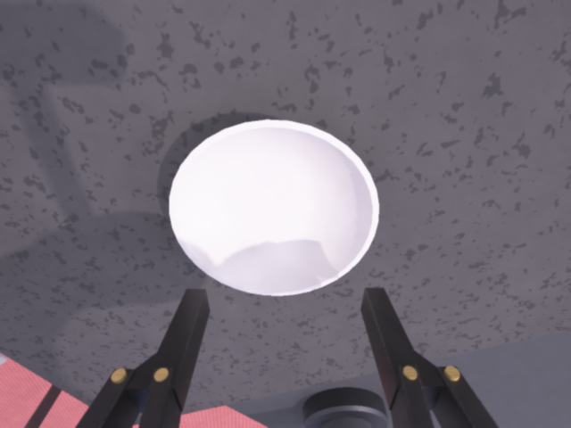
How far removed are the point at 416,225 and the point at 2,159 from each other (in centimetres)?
24.9

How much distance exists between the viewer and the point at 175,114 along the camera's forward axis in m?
0.151

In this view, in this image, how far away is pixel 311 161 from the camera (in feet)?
0.518

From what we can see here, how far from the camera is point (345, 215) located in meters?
0.170

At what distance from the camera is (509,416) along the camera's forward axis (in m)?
0.330

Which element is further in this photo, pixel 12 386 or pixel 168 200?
pixel 12 386

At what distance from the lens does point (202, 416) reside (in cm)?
216.2

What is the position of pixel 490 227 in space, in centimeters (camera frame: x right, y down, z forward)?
(13.3, 0.9, 18.8)

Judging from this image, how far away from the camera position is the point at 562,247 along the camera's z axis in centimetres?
19.7

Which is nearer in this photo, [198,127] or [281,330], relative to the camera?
[198,127]

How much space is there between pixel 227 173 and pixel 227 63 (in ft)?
0.179

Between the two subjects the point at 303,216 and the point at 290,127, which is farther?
the point at 303,216

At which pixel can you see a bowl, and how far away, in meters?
(274,208), 0.176 meters

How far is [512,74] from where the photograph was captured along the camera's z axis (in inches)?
5.50

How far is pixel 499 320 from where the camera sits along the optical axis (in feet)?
0.782

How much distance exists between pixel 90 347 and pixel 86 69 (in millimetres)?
239

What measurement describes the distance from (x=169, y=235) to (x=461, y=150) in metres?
0.185

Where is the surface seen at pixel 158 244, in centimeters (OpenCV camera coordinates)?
(-8.6, 2.1, 19.7)
